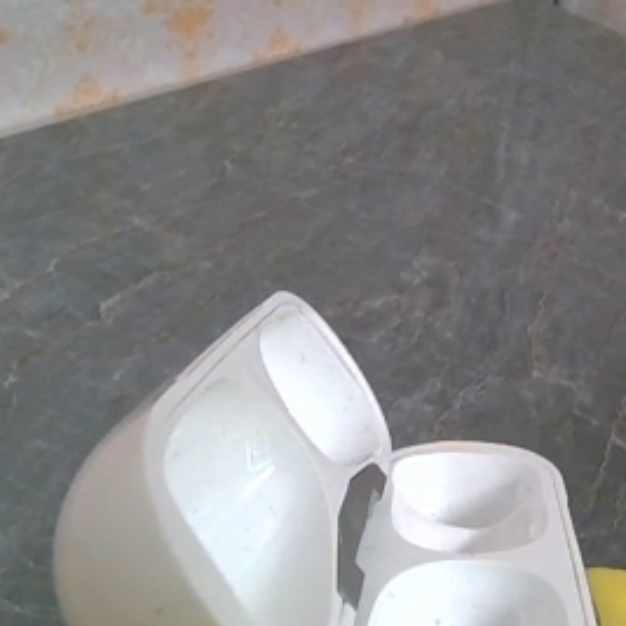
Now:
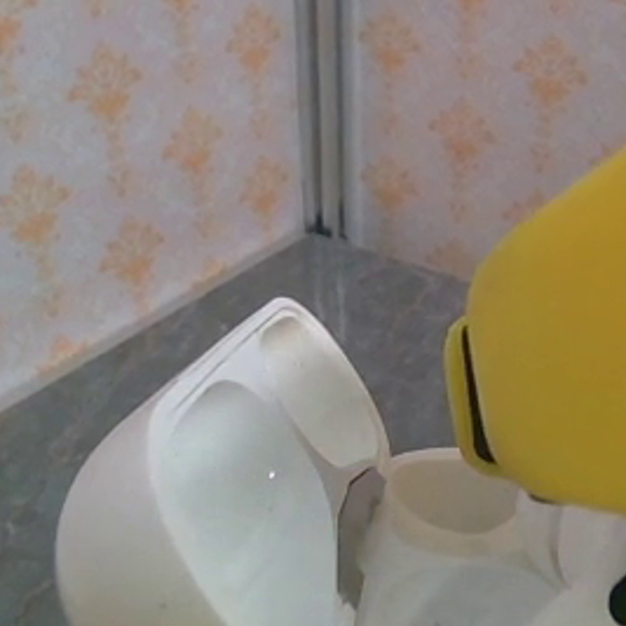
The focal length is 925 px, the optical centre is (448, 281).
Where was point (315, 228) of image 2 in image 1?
out of view
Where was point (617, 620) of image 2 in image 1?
moved
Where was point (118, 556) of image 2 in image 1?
moved
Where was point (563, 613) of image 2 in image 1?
moved
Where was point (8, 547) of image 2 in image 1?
[225, 180]
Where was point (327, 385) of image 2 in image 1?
moved
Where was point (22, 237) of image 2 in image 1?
out of view
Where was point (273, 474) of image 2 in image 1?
moved
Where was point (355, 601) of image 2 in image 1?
moved
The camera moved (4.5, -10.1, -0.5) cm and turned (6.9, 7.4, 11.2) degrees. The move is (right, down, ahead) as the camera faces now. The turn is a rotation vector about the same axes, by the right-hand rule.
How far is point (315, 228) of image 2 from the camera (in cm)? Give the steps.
In image 1: out of view, so can't triangulate
Estimated depth ≈ 82.6 cm
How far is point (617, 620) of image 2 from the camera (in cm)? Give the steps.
In image 1: it moved, so can't triangulate
Estimated depth ≈ 6.8 cm
